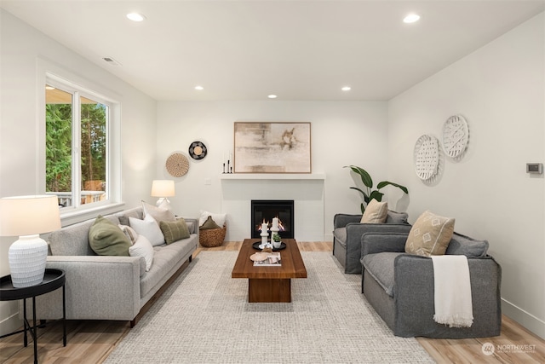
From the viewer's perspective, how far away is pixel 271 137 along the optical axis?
5.81m

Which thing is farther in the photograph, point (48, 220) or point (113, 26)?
point (113, 26)

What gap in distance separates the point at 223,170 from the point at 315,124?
1.87m

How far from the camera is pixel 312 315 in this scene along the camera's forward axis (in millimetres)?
2887

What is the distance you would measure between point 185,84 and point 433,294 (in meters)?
4.04

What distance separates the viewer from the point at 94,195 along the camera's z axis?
4078 mm

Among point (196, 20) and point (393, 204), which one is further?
point (393, 204)

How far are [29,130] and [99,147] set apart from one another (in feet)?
4.79

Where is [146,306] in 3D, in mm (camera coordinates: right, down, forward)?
(-1212, 1192, 3090)

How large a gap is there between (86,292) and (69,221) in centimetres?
111

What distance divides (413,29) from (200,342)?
123 inches

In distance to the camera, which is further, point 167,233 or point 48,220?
point 167,233

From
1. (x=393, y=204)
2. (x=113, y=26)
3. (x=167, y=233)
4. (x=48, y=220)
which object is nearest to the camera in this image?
(x=48, y=220)

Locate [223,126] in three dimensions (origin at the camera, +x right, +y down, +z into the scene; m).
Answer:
(-0.89, -1.01, 5.86)

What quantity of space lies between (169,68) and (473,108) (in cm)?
346

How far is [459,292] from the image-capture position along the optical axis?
2.44 meters

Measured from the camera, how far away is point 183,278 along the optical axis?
389 centimetres

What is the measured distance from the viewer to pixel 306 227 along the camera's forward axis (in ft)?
19.2

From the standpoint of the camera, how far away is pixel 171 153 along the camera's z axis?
587 cm

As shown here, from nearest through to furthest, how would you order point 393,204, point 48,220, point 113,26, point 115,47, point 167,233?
point 48,220 → point 113,26 → point 115,47 → point 167,233 → point 393,204

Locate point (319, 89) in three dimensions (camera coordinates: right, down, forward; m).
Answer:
(0.73, -1.42, 4.98)

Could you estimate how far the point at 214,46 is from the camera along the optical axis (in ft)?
10.5

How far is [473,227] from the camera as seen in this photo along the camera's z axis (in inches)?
133
